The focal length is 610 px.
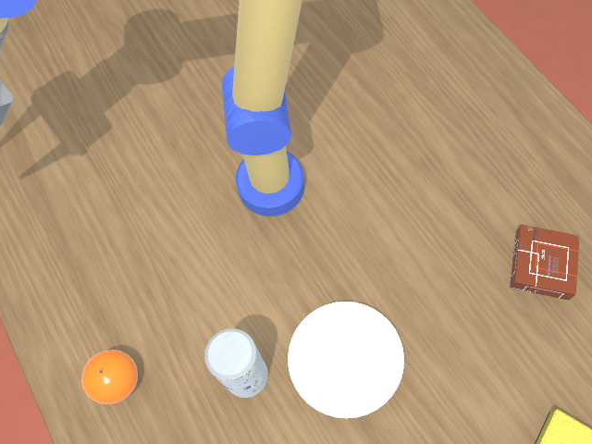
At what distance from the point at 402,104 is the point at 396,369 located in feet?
1.295

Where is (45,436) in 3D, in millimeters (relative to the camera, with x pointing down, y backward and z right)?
(569, -1654, -663)

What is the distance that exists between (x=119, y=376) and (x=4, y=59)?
1.845ft

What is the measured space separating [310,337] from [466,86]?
449mm

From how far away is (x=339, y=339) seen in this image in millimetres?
758

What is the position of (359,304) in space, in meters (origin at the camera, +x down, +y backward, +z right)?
(0.104, -0.762, 0.080)

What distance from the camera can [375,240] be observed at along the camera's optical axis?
2.668 feet

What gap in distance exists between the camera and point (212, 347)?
631 mm

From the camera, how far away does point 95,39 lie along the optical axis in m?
0.979

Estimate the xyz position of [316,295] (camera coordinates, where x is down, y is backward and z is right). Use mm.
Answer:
(95, -787, 27)

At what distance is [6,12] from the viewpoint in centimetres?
50.6

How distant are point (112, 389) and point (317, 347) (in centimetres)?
24.3

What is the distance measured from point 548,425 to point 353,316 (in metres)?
0.257

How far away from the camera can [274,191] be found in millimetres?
807

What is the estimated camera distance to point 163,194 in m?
0.859

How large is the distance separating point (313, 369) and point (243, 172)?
27.6 cm

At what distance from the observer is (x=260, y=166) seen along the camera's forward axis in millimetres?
743

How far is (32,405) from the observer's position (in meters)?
1.689
